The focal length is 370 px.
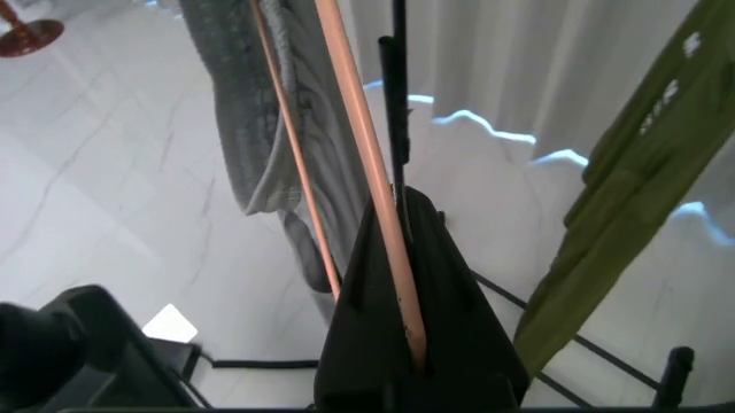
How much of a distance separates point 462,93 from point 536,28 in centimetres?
40.0

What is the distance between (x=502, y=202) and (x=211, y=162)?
3.733ft

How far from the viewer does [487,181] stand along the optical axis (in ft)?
4.32

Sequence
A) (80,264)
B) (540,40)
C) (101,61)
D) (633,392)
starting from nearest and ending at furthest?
1. (633,392)
2. (540,40)
3. (80,264)
4. (101,61)

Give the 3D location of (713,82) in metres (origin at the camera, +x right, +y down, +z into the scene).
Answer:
(0.306, -0.111, 0.321)

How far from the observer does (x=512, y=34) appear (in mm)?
1104

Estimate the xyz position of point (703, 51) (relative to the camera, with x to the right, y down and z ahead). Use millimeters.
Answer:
(304, -141, 329)

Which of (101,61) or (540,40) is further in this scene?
(101,61)

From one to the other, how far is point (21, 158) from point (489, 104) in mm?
2018

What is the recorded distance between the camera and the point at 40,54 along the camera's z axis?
214.0 centimetres

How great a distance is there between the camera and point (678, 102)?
0.36m

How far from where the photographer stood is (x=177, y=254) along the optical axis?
126.8 cm

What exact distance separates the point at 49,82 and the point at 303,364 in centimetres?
211.6

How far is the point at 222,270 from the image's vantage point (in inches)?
48.03

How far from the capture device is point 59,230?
1.36m

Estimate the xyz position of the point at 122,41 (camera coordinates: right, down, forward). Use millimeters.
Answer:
(-1429, -971, 2132)

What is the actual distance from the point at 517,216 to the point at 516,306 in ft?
1.04

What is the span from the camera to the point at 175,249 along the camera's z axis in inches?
50.44

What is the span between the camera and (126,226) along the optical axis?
53.22 inches

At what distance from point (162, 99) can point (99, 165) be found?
1.461 feet

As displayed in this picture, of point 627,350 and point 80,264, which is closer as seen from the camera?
point 627,350

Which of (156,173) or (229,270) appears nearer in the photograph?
(229,270)

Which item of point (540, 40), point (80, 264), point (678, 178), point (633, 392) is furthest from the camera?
point (80, 264)
